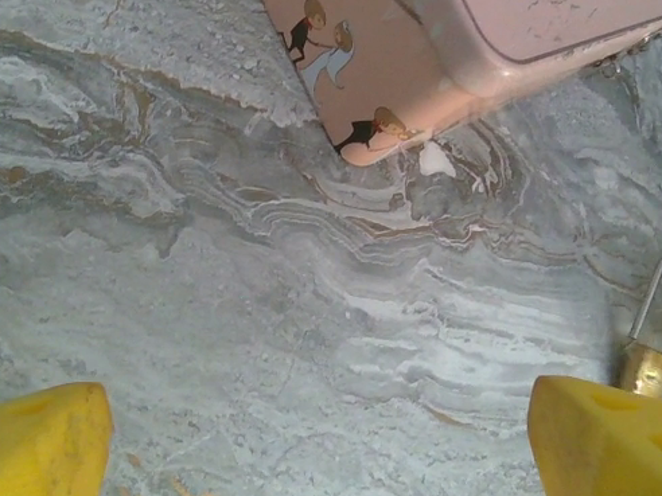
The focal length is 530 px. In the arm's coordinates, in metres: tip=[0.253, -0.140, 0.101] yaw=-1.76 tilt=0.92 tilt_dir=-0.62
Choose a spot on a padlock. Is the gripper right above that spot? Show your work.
Padlock: at (650, 351)
Spot straight below the gripper: (183, 408)
Error right in the image ≈ 0.235 m
Error up in the image ≈ 0.028 m
Image right, in the arm's axes = (cos(yaw), sin(yaw)) = (cos(-1.76), sin(-1.76)) = (-0.188, -0.982)
Image up, in the arm's axes = (-sin(yaw), cos(yaw)) = (0.982, -0.188)
Move = error right * image right + error up * image up = 0.235 * (-0.188, -0.982) + 0.028 * (0.982, -0.188) = (-0.017, -0.236) m
Goal = tip + move = (0.253, -0.140) + (-0.017, -0.236) = (0.236, -0.376) m
Distance to move = sqrt((-0.017)^2 + (-0.236)^2) = 0.237 m
Lined up (within 0.02 m)? 0.237 >= 0.02, so no
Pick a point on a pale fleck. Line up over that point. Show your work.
Pale fleck: at (435, 160)
Spot straight below the gripper: (183, 408)
Error right in the image ≈ 0.109 m
Error up in the image ≈ 0.110 m
Image right, in the arm's axes = (cos(yaw), sin(yaw)) = (cos(-1.76), sin(-1.76)) = (-0.188, -0.982)
Image up, in the arm's axes = (-sin(yaw), cos(yaw)) = (0.982, -0.188)
Move = error right * image right + error up * image up = 0.109 * (-0.188, -0.982) + 0.110 * (0.982, -0.188) = (0.088, -0.128) m
Goal = tip + move = (0.253, -0.140) + (0.088, -0.128) = (0.341, -0.268) m
Distance to move = sqrt(0.088^2 + (-0.128)^2) = 0.155 m
Lined up before moving (within 0.02 m)? 0.155 >= 0.02, so no
